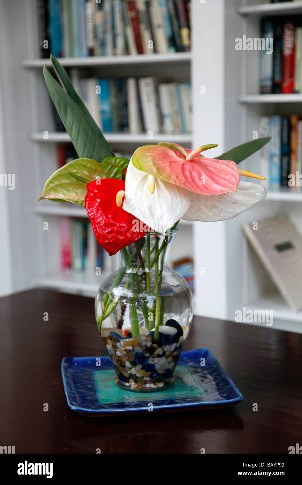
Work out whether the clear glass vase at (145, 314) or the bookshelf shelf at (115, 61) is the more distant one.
The bookshelf shelf
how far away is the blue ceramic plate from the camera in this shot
~3.9 feet
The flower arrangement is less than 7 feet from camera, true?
Yep
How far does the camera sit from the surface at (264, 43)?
~7.1 feet
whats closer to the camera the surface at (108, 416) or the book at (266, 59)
The surface at (108, 416)
